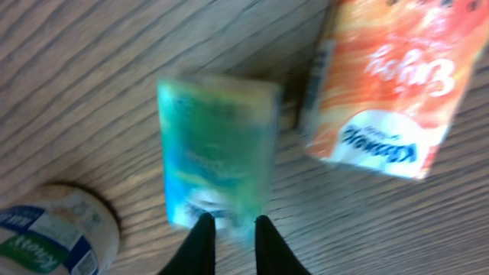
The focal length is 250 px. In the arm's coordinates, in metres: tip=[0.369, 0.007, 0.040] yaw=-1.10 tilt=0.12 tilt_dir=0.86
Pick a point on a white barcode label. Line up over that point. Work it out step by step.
White barcode label: pixel (85, 262)
Where the gripper would land: (246, 171)
Offset right in the picture ~ -0.080 m
Offset up in the picture ~ -0.038 m
Picture right, in the arm's axes = (cos(yaw), sin(yaw)) = (cos(-1.10), sin(-1.10)) = (0.454, -0.891)
Picture up, in the arm's axes = (-sin(yaw), cos(yaw)) = (0.891, 0.454)
Move = offset right * picture right + offset up * picture up = -0.080 * (0.454, -0.891) + (-0.038) * (0.891, 0.454) = (-0.070, 0.054) m
Target = tip + move = (0.369, 0.007) + (-0.070, 0.054) = (0.299, 0.061) m
Length of the move = sqrt((-0.070)**2 + 0.054**2) = 0.088 m
Lined up already (within 0.02 m)? 0.088 >= 0.02, so no
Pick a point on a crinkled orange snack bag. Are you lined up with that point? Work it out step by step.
Crinkled orange snack bag: pixel (401, 46)
Where the gripper would land: (246, 171)
Offset right in the picture ~ 0.056 m
Offset up in the picture ~ 0.067 m
Picture right, in the arm's axes = (cos(yaw), sin(yaw)) = (cos(-1.10), sin(-1.10)) = (0.454, -0.891)
Picture up, in the arm's axes = (-sin(yaw), cos(yaw)) = (0.891, 0.454)
Move = offset right * picture right + offset up * picture up = 0.056 * (0.454, -0.891) + 0.067 * (0.891, 0.454) = (0.085, -0.019) m
Target = tip + move = (0.369, 0.007) + (0.085, -0.019) = (0.454, -0.012) m
Length of the move = sqrt(0.085**2 + (-0.019)**2) = 0.087 m
Lined up (within 0.02 m)? 0.087 >= 0.02, so no
